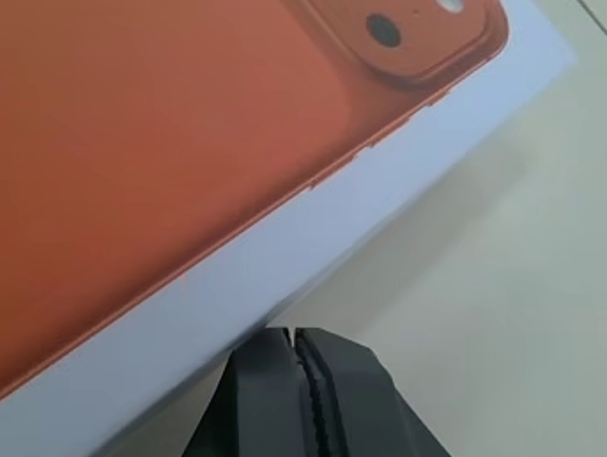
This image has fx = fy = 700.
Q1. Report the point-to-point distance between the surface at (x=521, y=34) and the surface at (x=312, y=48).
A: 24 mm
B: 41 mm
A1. B

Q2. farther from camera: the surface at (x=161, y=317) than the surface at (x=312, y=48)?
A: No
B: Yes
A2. A

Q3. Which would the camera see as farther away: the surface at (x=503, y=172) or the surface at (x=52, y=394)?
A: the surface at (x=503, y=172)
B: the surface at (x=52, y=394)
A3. A

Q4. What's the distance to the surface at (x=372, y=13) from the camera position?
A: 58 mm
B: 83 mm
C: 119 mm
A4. C

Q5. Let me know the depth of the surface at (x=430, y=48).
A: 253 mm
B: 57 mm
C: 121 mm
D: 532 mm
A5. C

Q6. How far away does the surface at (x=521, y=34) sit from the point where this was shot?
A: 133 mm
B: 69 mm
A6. A

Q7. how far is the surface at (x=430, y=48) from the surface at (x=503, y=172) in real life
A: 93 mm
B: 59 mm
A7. B

